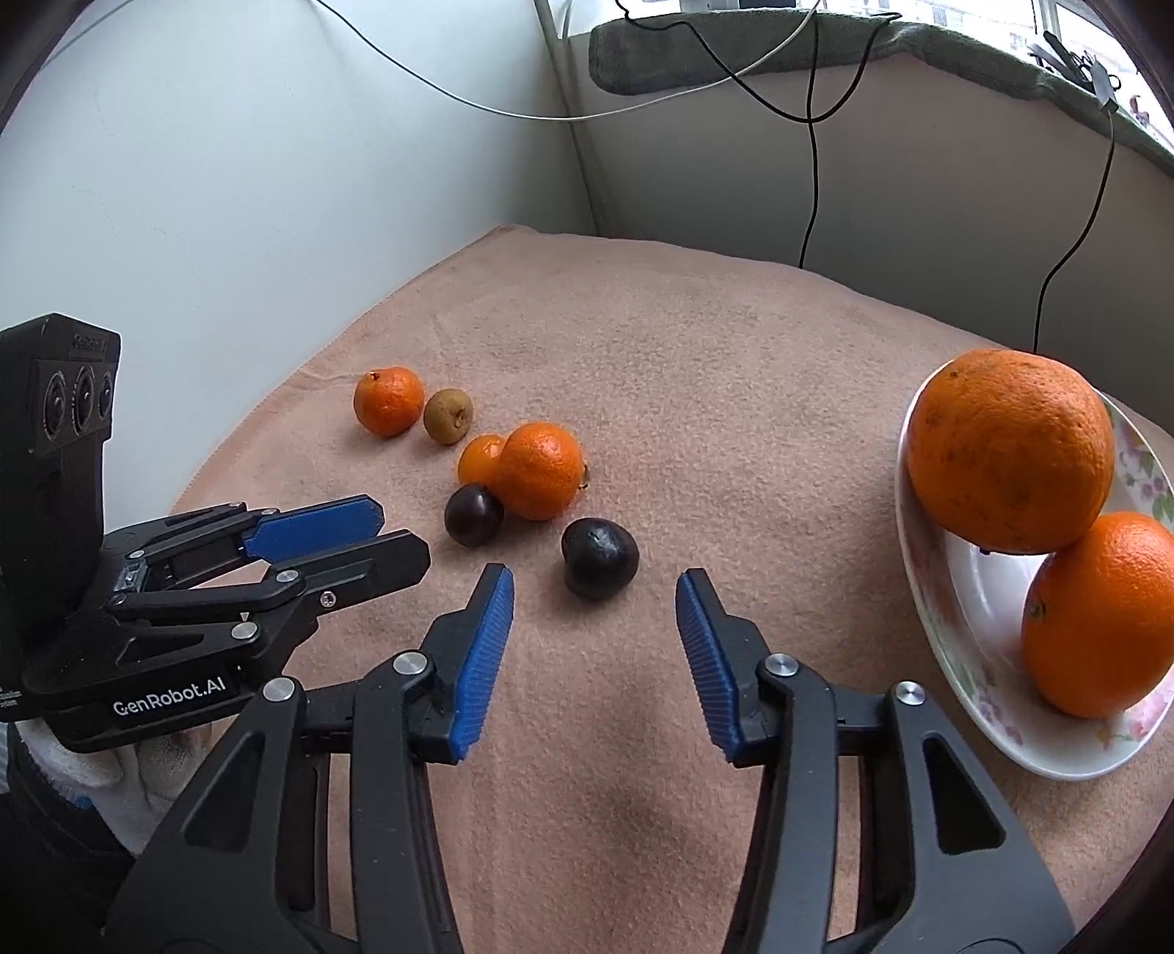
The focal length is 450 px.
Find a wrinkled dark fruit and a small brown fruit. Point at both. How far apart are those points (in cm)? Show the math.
Wrinkled dark fruit: at (601, 555), depth ~ 14.3 cm
Small brown fruit: at (450, 409), depth ~ 20.9 cm
Difference in the image plane ~ 9.0 cm
Depth difference = 20.9 - 14.3 = 6.6 cm
Straight-line distance = sqrt(difference in the image plane**2 + depth difference**2) = sqrt(9.0**2 + 6.6**2) = 11.2 cm
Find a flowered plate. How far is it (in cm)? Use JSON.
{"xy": [968, 597], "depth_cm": 10.6}
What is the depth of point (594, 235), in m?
0.510
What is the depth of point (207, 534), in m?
0.116
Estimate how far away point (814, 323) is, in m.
0.215
